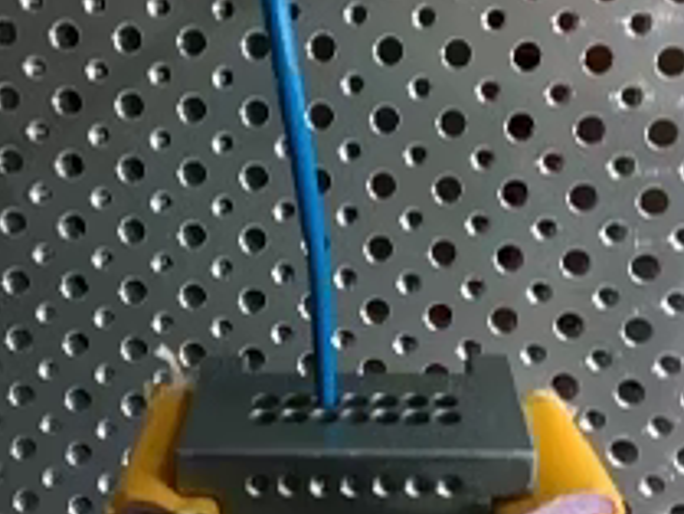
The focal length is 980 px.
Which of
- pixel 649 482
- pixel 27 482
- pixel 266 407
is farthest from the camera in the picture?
pixel 27 482

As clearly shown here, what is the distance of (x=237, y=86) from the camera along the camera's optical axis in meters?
0.301

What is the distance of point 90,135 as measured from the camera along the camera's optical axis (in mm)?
312

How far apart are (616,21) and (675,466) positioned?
0.138 metres

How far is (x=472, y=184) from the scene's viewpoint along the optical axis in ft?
0.976

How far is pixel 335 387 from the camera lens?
12.7cm

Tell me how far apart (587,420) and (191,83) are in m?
0.163

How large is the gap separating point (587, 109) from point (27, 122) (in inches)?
6.80

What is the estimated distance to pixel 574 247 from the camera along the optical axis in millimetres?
297

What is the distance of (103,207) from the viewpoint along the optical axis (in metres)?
0.317

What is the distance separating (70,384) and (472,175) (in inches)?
6.00

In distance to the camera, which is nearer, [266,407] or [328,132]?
[266,407]

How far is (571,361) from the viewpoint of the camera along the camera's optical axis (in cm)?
30.6

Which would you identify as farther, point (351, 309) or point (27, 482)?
point (27, 482)

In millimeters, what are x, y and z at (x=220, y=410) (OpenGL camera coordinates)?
(-16, -20, -126)

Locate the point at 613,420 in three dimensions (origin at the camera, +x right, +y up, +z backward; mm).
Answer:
(85, -51, -308)

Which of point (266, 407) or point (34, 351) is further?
point (34, 351)

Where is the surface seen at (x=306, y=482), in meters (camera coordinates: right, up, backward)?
(-0.004, -0.028, -0.120)

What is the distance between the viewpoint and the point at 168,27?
0.985 feet

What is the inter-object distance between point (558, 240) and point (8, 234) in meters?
0.177

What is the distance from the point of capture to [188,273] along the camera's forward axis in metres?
0.317

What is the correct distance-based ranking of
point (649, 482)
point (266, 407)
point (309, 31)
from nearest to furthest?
point (266, 407), point (309, 31), point (649, 482)

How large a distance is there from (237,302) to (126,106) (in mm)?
71
